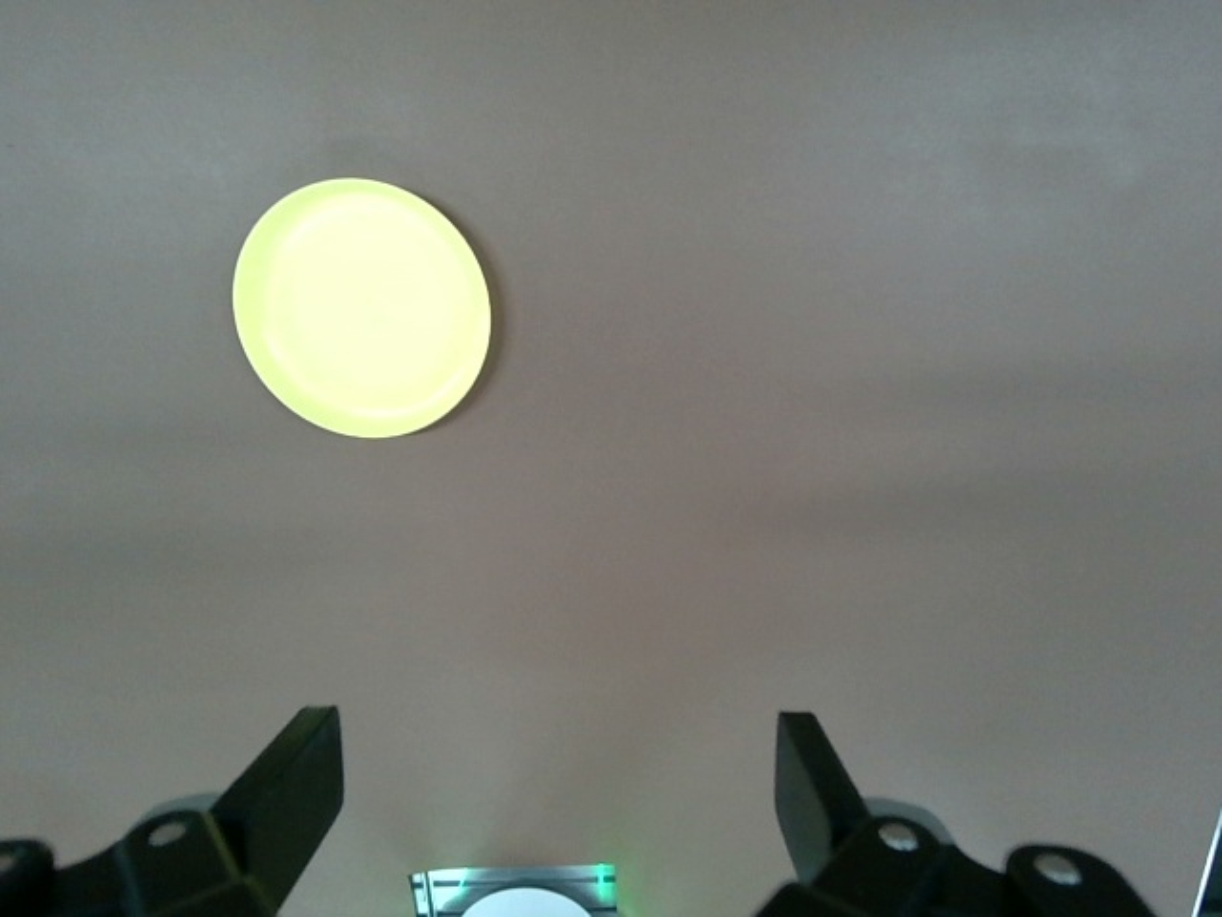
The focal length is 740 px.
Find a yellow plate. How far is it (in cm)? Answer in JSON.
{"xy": [363, 314], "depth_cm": 54.7}
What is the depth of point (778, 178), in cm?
52.3
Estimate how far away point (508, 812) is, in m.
0.681
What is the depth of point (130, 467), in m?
0.581
